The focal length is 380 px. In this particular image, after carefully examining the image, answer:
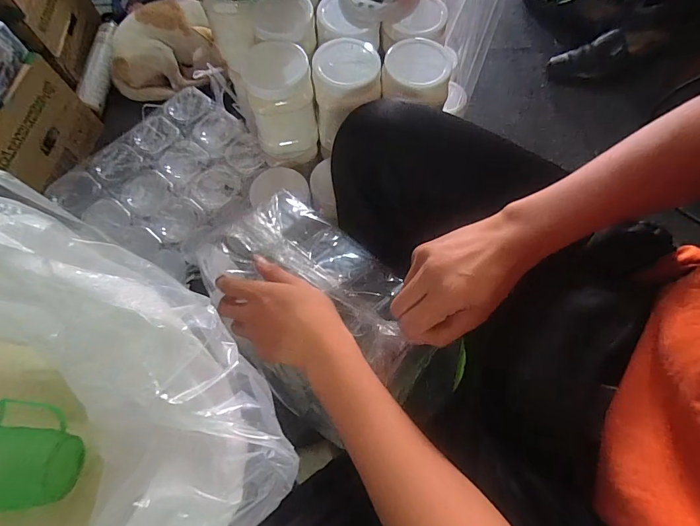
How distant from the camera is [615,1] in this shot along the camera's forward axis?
45.01 inches

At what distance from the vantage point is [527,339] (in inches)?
13.73

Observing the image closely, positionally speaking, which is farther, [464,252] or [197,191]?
[197,191]

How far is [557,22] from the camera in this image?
107.6cm

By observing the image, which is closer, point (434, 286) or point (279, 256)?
point (434, 286)

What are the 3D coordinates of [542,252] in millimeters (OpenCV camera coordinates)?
(165, -9, 328)

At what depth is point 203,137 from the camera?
0.797 metres

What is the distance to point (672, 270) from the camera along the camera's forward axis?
379 mm

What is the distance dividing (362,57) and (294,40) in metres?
0.102

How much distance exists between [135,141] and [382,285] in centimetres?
67.4

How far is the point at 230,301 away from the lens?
407 millimetres

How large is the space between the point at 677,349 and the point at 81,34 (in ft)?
4.365

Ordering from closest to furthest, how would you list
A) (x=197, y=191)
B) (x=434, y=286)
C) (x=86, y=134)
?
(x=434, y=286) → (x=197, y=191) → (x=86, y=134)

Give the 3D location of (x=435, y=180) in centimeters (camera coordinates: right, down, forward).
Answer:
(9.3, -9.0, 41.4)

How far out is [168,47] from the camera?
0.954 m

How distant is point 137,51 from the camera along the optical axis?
94.3cm

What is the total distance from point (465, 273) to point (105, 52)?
108.7 centimetres

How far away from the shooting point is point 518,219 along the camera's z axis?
0.328 meters

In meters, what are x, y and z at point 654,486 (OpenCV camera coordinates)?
(0.192, 0.140, 0.240)

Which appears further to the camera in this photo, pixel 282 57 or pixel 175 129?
pixel 175 129

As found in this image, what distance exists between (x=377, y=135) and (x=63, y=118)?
81.6cm

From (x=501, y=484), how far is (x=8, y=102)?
1022 mm

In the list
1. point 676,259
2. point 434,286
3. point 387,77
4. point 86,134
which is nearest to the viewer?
point 434,286
